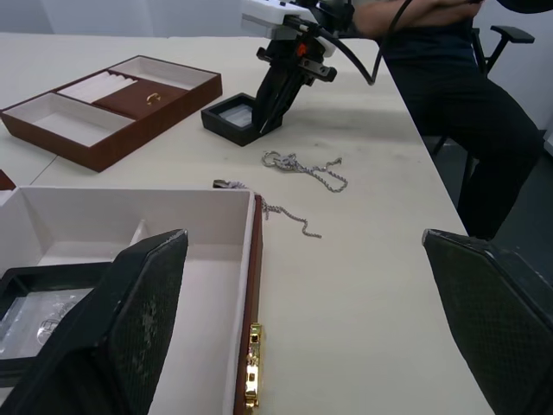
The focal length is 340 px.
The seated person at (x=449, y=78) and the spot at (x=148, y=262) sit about one hundred three centimetres from each other.
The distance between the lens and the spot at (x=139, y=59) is fifty centimetres.
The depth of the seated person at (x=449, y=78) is ninety centimetres.
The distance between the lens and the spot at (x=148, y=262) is seven centimetres.
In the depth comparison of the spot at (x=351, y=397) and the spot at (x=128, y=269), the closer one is the spot at (x=128, y=269).
